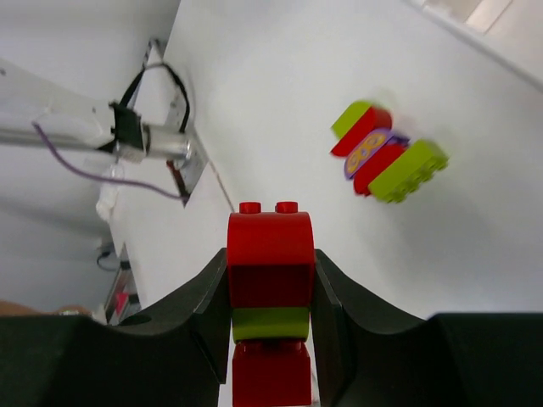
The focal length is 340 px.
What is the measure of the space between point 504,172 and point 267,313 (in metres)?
0.231

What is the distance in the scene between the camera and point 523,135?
0.804ft

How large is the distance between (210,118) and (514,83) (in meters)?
0.461

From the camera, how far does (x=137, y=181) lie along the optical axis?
87.5cm

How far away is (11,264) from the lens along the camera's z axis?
1.233 m

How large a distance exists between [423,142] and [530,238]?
105 mm

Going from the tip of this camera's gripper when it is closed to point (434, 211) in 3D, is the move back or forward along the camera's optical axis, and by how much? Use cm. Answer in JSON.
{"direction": "forward", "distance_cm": 14.7}

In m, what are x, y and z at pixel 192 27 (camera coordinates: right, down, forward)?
(-0.167, -0.353, 0.648)

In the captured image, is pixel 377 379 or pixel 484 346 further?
pixel 377 379

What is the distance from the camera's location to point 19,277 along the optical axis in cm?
131.3

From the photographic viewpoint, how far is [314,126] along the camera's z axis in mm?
404

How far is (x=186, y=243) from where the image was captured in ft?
2.201

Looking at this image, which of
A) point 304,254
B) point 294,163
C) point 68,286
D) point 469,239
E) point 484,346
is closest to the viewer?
point 484,346

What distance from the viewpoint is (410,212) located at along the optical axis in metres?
0.314

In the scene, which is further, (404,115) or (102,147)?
(102,147)

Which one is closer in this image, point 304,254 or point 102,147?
point 304,254

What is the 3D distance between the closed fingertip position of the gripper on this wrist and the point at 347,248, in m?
0.237

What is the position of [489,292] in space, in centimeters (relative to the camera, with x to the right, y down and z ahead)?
(16.9, 6.8, 26.3)

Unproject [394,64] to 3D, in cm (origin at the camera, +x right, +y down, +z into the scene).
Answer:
(11.3, -13.9, 32.2)

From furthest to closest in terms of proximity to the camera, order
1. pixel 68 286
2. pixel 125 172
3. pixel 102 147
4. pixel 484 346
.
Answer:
pixel 68 286 → pixel 125 172 → pixel 102 147 → pixel 484 346

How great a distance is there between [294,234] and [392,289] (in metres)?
0.244

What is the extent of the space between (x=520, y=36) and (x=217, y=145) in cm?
43.8

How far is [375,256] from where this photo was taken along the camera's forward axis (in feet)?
1.127

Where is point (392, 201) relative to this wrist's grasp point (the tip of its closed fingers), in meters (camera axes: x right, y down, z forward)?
(0.111, -0.028, 0.166)

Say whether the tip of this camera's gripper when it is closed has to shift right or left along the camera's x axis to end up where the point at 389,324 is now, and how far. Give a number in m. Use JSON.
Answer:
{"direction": "right", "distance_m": 0.026}

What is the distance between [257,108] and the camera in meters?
0.490

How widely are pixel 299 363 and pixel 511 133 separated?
0.239m
